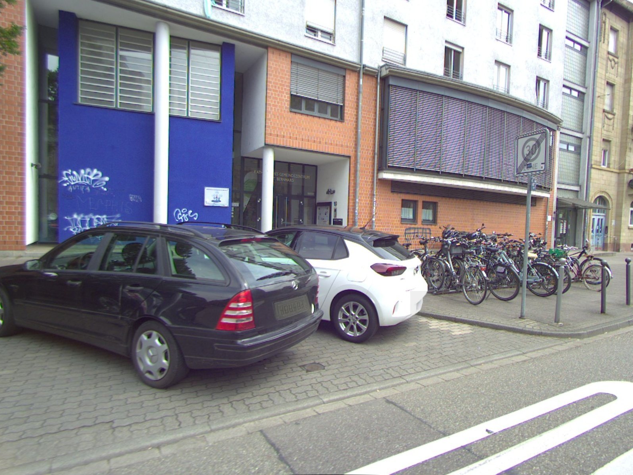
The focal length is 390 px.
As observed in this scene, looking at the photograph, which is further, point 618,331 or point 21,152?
point 21,152

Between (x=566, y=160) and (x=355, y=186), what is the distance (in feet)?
54.9

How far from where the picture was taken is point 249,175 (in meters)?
16.8

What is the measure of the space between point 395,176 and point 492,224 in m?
7.16

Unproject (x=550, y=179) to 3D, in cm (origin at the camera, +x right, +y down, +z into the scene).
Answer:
(1397, -333, 2270)

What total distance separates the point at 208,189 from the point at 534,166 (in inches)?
407

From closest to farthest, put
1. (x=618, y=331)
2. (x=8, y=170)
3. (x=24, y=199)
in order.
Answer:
1. (x=618, y=331)
2. (x=8, y=170)
3. (x=24, y=199)

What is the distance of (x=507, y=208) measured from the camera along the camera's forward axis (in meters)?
20.8

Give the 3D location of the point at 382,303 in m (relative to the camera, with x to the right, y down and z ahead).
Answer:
(0.83, 0.79, 4.86)

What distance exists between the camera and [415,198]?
57.6 ft

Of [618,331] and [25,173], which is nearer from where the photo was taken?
[618,331]

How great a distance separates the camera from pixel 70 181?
1226cm

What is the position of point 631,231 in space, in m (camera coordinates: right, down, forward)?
(22.88, -0.42, 27.37)

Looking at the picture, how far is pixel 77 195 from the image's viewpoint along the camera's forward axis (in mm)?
12331

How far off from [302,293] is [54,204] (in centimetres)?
1287

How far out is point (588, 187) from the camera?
82.1 ft

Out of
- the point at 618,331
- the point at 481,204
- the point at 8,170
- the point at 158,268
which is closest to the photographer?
the point at 158,268

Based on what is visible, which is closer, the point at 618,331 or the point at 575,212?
the point at 618,331

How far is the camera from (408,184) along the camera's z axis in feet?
56.8

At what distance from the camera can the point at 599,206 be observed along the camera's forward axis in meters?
26.5

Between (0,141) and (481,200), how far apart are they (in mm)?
19124

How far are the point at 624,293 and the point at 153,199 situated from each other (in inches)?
514

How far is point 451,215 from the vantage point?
61.5 feet
